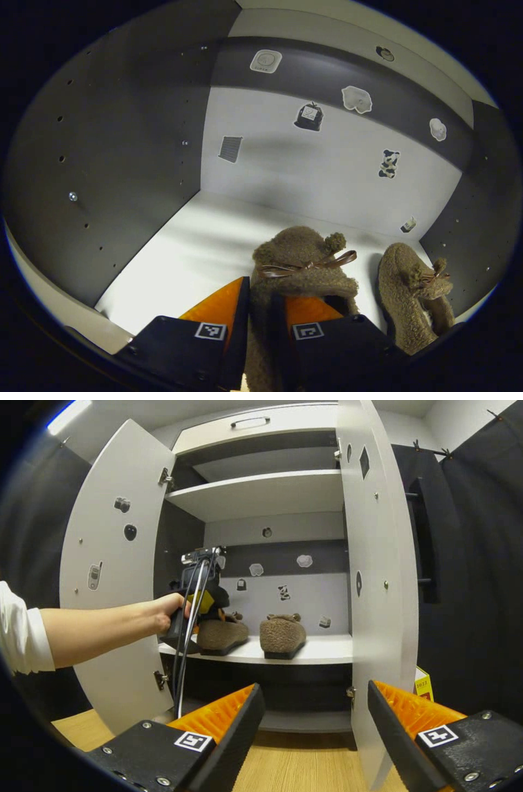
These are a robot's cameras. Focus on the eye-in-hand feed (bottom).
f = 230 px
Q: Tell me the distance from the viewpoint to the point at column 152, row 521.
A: Around 50.9 centimetres
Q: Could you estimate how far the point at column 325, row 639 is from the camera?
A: Around 60.9 centimetres
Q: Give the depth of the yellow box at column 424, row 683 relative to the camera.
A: Around 34.0 centimetres
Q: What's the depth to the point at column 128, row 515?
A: Around 42.4 centimetres
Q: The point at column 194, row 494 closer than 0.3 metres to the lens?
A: Nope
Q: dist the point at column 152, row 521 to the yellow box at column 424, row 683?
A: Around 78.0 centimetres
